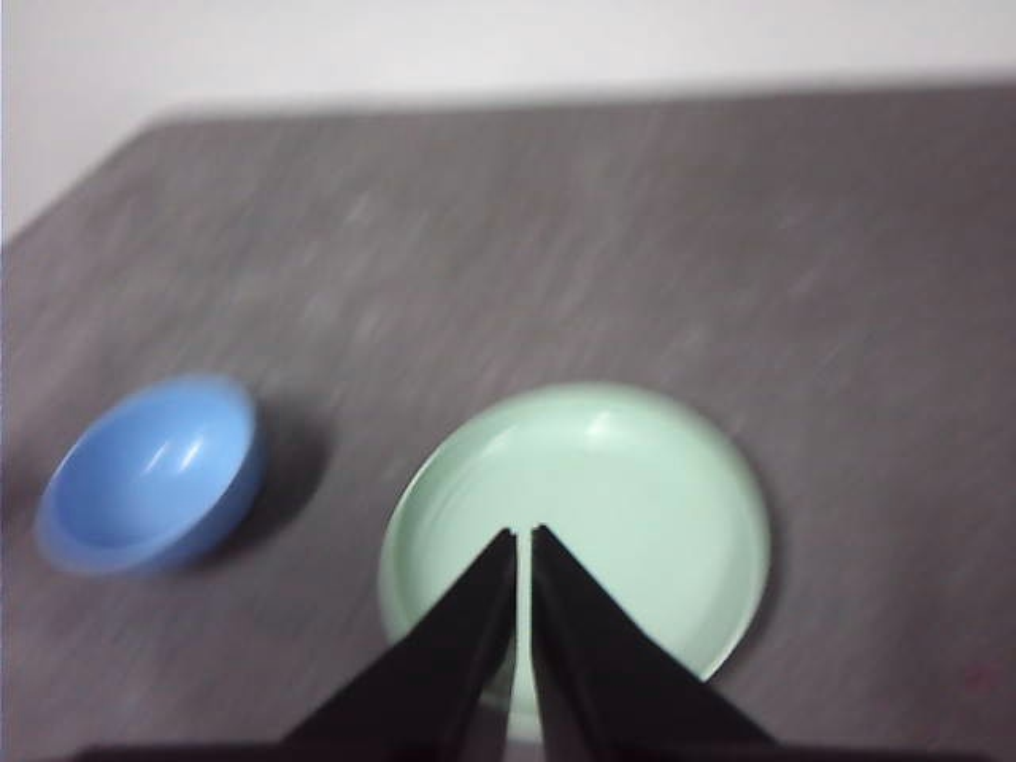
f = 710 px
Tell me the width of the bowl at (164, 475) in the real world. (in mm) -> 137 millimeters, roughly.
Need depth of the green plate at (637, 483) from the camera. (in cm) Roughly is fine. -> About 42 centimeters.
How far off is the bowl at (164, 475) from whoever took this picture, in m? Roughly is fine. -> Estimated at 0.50 meters.
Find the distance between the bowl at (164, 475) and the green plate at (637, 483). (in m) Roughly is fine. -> Straight line: 0.33 meters.
